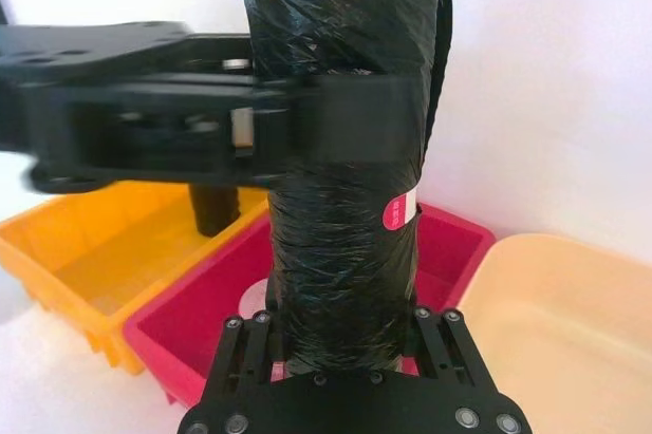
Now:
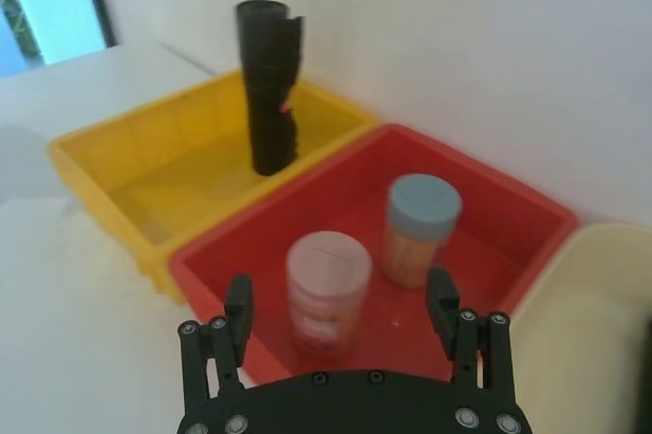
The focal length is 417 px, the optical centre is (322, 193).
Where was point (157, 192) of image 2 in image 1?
[104, 268]
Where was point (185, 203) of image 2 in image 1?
[134, 275]
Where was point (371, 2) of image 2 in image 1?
hidden
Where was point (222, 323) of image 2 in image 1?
on the gripper
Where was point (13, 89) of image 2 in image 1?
out of view
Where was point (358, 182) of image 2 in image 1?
hidden
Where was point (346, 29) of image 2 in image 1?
hidden
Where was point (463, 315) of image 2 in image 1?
on the gripper
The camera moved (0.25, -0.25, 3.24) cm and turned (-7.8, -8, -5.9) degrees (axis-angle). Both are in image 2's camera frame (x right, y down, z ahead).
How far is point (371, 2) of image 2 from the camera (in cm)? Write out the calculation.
Same point in image 1: hidden, so can't triangulate
Estimated depth ≈ 37.2 cm
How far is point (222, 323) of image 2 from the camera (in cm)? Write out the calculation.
Same point in image 1: it moves with the camera, so can't triangulate
Estimated depth ≈ 14.8 cm
